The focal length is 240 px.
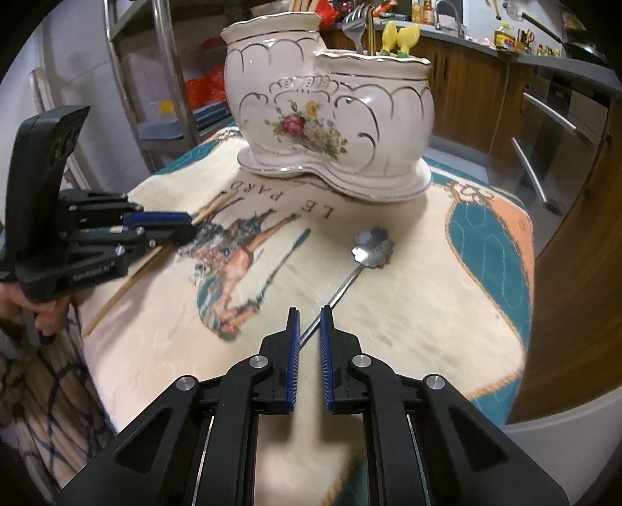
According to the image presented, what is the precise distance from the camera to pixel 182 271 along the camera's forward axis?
0.157 m

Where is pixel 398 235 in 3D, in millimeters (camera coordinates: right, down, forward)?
(63, -16, 167)

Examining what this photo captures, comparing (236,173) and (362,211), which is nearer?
(362,211)

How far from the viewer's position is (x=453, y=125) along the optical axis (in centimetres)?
111.2

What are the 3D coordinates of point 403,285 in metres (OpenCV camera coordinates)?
(0.057, 0.017, 0.140)

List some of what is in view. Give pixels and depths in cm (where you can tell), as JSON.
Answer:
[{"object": "white ceramic utensil holder", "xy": [330, 117], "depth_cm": 13.4}, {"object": "metal spoon", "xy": [371, 242], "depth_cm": 16.4}, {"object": "fork", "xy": [355, 26]}]

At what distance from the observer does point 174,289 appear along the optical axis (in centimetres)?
14.7

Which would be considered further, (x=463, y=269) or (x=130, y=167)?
(x=130, y=167)

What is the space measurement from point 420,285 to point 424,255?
0.026 metres

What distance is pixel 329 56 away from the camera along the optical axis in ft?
0.351

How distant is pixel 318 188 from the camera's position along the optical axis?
208 millimetres

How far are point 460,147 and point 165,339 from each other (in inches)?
65.50

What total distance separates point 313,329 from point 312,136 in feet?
0.433

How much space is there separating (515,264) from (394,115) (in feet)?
0.471

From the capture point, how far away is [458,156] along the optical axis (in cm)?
124.3

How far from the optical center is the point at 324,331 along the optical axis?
10.4 cm

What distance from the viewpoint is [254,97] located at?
5.63 inches

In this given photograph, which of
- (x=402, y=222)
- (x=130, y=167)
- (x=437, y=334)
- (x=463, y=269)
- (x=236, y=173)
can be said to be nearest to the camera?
(x=437, y=334)
